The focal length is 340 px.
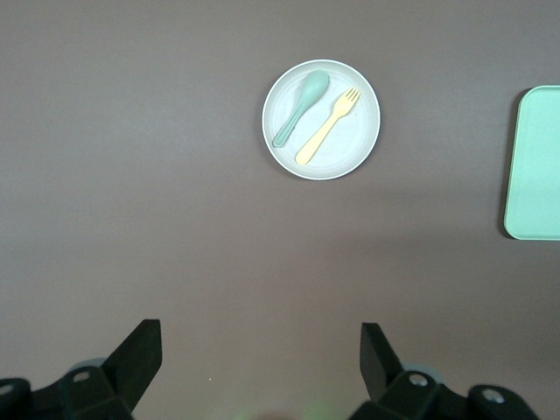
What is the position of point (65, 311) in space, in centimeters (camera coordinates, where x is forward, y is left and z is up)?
(67.4, 43.6, -19.7)

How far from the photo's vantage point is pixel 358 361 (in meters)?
0.666

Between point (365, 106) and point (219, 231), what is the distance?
34.4cm

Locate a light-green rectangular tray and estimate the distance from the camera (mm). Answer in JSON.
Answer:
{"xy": [535, 161], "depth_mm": 581}

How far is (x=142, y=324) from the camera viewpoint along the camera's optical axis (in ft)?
0.481

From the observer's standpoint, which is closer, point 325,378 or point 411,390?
point 411,390

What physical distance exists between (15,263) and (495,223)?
91.7 cm

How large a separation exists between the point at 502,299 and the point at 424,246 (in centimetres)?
18.4

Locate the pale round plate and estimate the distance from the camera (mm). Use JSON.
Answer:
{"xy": [350, 144], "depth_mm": 597}

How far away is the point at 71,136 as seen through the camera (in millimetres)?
615

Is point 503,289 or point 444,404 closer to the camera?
point 444,404

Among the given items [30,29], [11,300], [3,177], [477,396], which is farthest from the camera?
[11,300]

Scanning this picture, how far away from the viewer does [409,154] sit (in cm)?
59.8

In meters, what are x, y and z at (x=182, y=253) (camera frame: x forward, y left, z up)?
(0.644, 0.190, -0.075)

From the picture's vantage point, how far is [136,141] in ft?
2.008

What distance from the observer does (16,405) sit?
0.096 m

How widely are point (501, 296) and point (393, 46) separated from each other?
497 mm

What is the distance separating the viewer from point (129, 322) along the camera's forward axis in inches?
26.46

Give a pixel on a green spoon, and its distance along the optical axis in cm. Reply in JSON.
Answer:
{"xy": [299, 108], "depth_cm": 58.2}

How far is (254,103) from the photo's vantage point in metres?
0.595

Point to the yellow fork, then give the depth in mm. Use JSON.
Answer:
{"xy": [325, 129], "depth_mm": 591}
